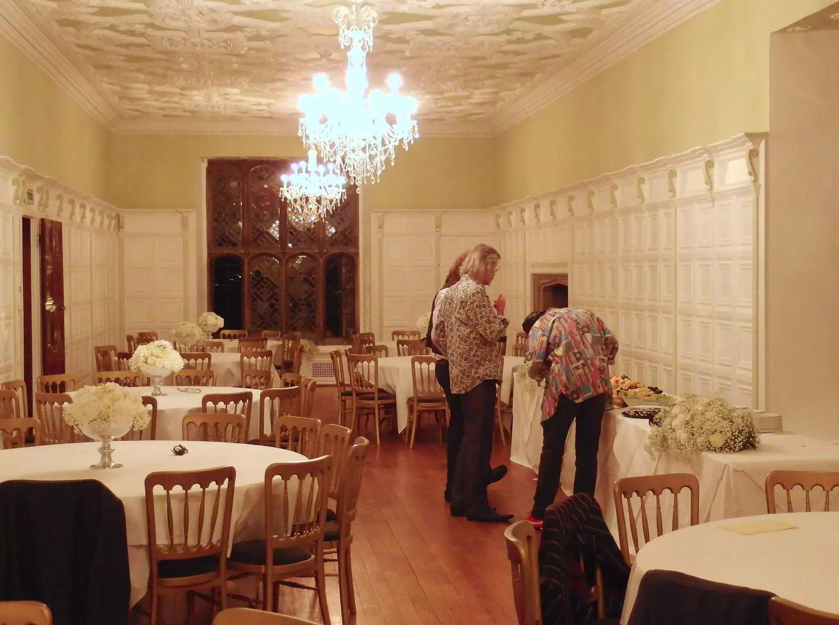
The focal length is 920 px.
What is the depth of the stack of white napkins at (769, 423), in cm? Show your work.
Endpoints: (754, 422), (782, 422)
True span ≈ 18.5 cm
Span in the image = 782 - 754 = 28 px
Depth = focal length × true span / span in the image = 920 × 18.5 / 28 = 607.9 cm
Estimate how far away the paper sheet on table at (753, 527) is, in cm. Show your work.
Endpoints: (722, 528), (792, 524)
True span ≈ 26.9 cm
Span in the image = √((792 - 722)² + (528 - 524)²) = 70 px
Depth = focal length × true span / span in the image = 920 × 26.9 / 70 = 353.5 cm
